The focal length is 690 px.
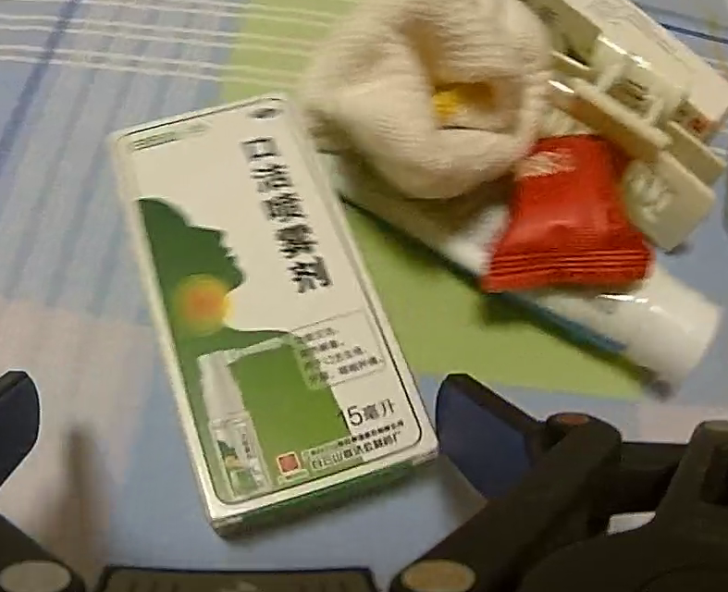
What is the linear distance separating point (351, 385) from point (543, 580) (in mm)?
98

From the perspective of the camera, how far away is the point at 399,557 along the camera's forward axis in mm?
178

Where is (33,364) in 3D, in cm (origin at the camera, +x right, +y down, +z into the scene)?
(-9.5, 2.2, 18.5)

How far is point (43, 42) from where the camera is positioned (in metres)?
0.235

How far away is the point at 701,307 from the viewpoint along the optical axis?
0.614 ft

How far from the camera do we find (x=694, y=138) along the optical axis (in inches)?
8.46

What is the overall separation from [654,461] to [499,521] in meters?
0.034

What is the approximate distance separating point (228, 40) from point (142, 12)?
0.039 m

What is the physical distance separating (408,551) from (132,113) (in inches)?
6.69

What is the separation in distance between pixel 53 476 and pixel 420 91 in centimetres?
14.4

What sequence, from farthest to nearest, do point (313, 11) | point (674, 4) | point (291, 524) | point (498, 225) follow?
1. point (674, 4)
2. point (313, 11)
3. point (498, 225)
4. point (291, 524)

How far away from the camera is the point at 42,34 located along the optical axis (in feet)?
0.776

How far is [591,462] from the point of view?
0.301ft

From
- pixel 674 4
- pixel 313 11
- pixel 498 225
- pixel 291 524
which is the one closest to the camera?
pixel 291 524

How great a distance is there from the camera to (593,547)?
0.229ft

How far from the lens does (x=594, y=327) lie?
19.3 centimetres

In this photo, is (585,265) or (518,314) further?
(518,314)

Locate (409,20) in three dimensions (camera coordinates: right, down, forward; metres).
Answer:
(0.013, -0.070, 0.167)

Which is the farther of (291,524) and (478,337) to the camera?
(478,337)

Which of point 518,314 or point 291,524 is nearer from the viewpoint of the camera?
point 291,524

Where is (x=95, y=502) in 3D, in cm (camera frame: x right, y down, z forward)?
(-7.1, 5.8, 17.2)

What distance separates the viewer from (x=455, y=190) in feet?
0.591

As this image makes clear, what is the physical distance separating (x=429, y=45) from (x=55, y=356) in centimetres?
13.8
